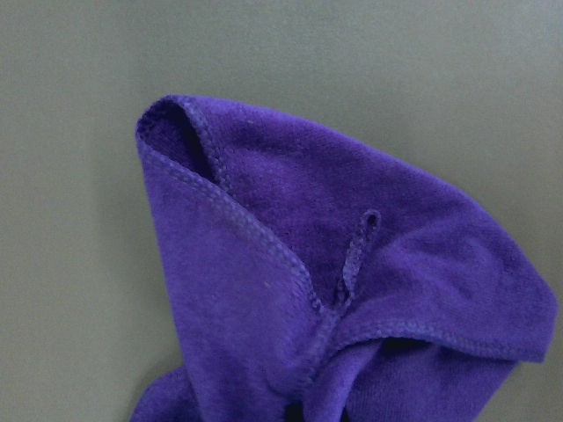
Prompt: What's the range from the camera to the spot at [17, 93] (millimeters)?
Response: Approximately 176 millimeters.

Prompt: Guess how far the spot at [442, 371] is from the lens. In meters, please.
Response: Estimated at 0.175 meters.

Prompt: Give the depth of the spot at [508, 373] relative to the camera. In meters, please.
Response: I'd estimate 0.185 meters.

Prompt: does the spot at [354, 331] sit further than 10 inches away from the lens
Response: No.

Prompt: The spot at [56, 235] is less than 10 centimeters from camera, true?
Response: No.

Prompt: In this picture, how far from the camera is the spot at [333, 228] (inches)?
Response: 7.1 inches from the camera.

